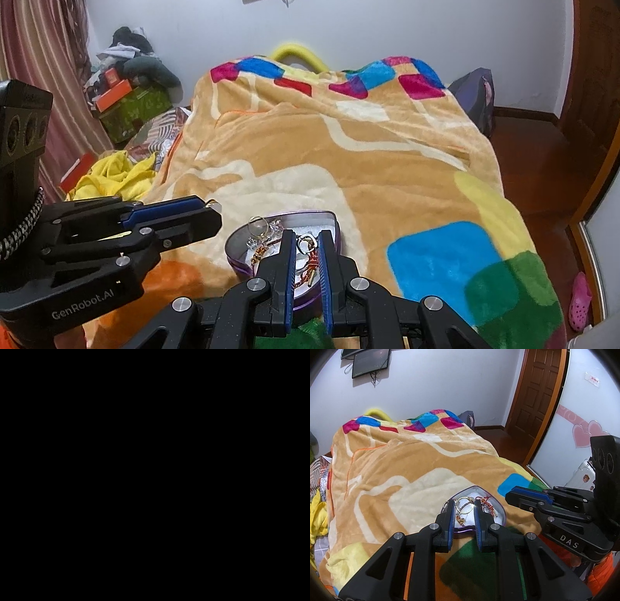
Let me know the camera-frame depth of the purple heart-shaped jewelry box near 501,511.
~18 cm.

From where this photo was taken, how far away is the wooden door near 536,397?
~129 cm.

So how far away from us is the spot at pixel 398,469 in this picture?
~24 cm.

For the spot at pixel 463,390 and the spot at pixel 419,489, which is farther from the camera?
The spot at pixel 463,390.

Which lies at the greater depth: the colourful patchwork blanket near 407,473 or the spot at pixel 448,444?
The spot at pixel 448,444.

